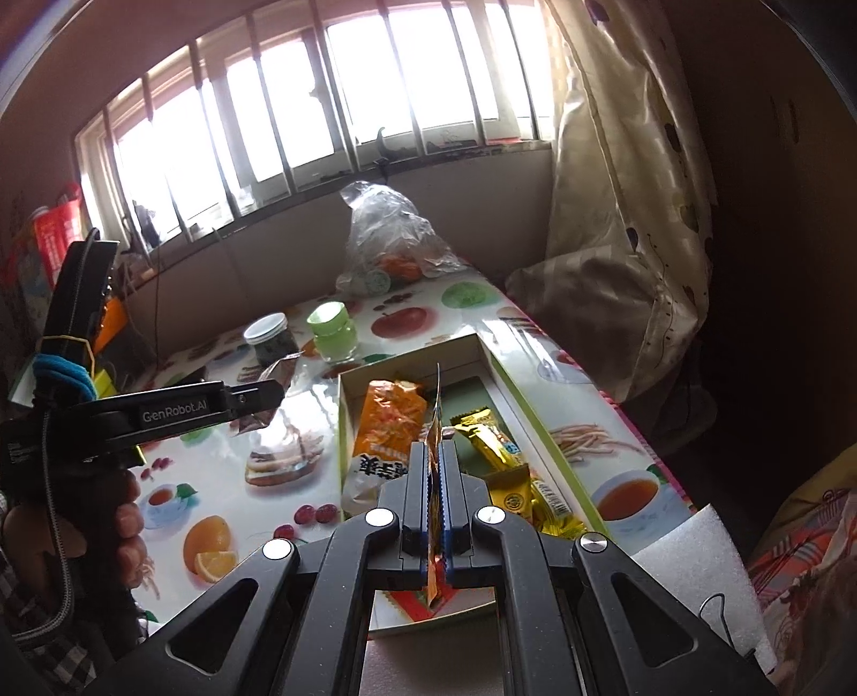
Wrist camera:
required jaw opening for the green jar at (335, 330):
5.5cm
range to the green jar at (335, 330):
39.9cm
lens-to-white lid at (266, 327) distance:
42.9cm
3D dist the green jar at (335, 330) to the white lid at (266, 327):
11.9cm
